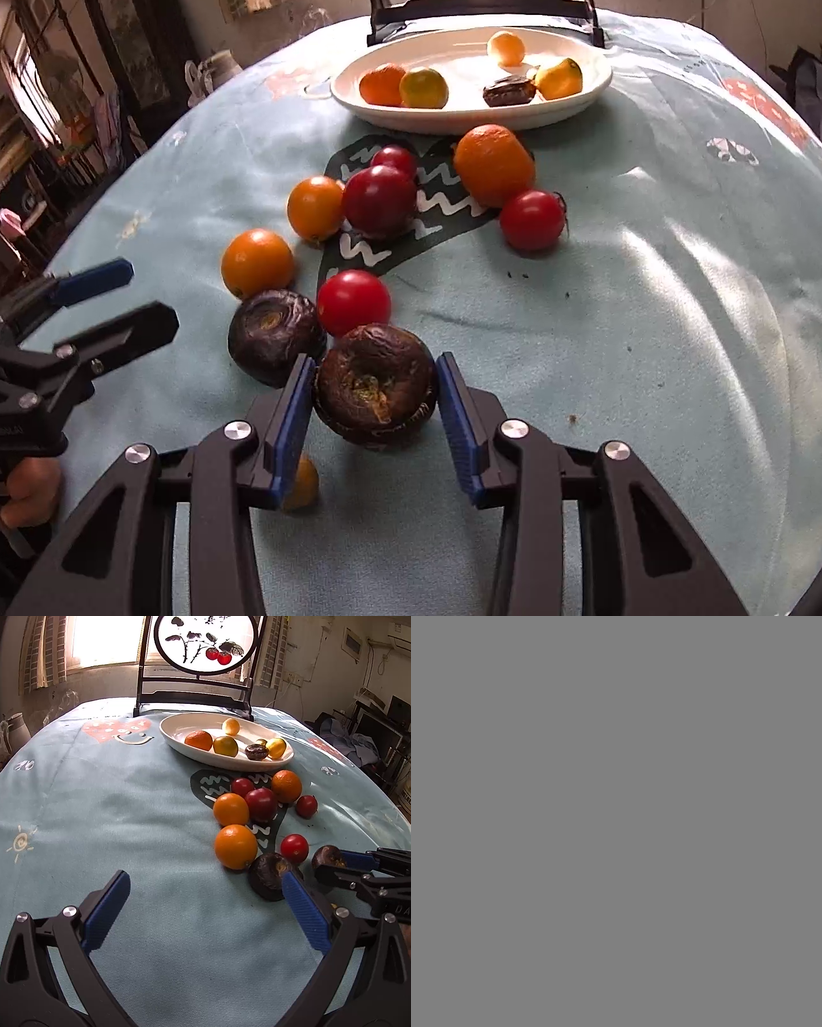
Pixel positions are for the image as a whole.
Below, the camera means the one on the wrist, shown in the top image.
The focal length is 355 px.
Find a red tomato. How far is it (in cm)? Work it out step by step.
Pixel: (354, 300)
Opposite edges: (317, 311), (387, 291)
Size in pixels = √((387 - 317)² + (311 - 291)²) = 73 px
Physical size ≈ 3.0 cm
Distance from the camera = focal length × physical size / size in pixels = 355 × 3.0 / 73 = 14.6 cm
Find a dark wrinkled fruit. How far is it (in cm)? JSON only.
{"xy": [377, 393], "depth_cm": 10.5}
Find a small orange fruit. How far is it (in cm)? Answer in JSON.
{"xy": [305, 482], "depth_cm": 10.5}
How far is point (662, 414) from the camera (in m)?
0.09
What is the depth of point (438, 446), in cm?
11.6
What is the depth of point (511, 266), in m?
0.16
